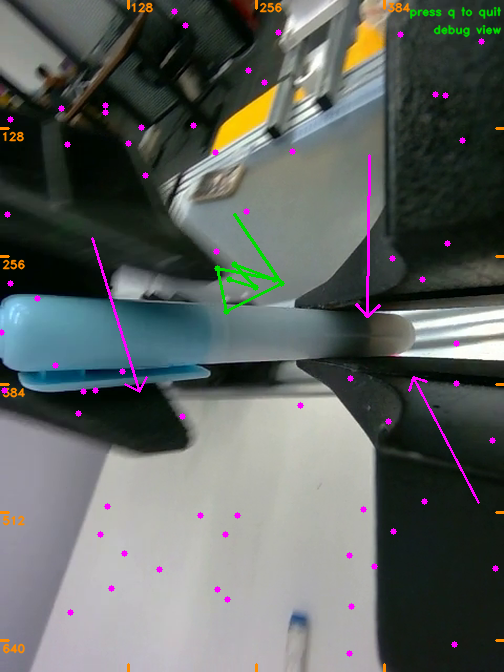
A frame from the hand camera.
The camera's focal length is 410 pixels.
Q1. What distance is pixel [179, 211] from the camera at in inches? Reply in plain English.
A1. Maybe 36.6 inches.

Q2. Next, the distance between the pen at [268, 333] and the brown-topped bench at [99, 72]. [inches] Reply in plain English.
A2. They're about 143.8 inches apart.

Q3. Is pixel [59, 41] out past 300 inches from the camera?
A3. no

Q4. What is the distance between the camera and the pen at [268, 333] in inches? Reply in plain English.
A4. Close to 3.7 inches.

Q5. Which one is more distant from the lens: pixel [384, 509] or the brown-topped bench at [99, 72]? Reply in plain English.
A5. I'd go with the brown-topped bench at [99, 72].

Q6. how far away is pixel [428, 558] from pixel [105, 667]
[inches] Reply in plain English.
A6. Close to 23.8 inches.

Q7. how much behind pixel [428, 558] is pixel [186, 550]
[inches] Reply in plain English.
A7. About 17.2 inches further away.

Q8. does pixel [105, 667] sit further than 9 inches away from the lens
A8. yes

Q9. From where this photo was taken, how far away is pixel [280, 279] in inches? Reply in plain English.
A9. Estimated at 22.7 inches.

